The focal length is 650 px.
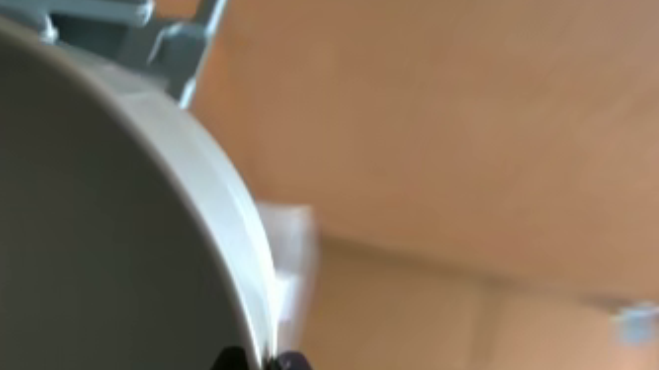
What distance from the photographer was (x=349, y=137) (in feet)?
2.960

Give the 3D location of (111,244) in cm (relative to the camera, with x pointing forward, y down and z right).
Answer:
(13.3, 1.3, -4.6)

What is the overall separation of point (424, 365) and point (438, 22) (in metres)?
0.841

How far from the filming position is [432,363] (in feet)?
4.236

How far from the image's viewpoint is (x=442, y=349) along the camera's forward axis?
1.297 meters

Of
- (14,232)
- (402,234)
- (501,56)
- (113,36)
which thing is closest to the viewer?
(14,232)

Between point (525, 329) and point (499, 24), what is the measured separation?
0.845 meters

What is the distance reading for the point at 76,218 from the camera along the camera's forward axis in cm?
13.3

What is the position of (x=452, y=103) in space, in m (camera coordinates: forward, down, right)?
(0.751, -0.094, 0.138)

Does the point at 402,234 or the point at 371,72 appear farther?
the point at 402,234

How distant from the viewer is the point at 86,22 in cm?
31.5

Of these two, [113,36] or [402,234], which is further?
[402,234]

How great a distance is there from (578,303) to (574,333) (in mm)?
58

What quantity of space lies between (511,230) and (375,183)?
0.236 m

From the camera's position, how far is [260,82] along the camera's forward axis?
0.817 m

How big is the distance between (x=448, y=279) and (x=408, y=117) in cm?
61.4

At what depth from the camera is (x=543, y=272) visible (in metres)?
1.222

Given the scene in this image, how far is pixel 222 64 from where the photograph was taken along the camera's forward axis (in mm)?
694

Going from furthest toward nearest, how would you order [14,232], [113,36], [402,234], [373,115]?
[402,234] → [373,115] → [113,36] → [14,232]

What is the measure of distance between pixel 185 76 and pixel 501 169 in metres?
0.647

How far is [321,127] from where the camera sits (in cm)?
89.7

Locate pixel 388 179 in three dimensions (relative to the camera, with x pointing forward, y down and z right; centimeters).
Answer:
(100.4, -1.0, 8.8)

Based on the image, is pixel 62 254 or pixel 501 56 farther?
pixel 501 56
